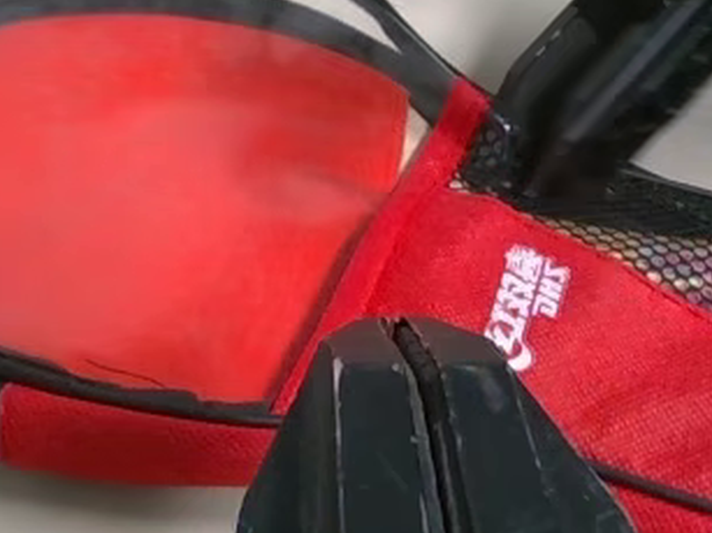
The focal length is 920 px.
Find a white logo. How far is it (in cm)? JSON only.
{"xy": [532, 288], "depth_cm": 20.5}
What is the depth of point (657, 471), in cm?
18.5
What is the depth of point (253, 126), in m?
0.23
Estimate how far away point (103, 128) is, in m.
0.22
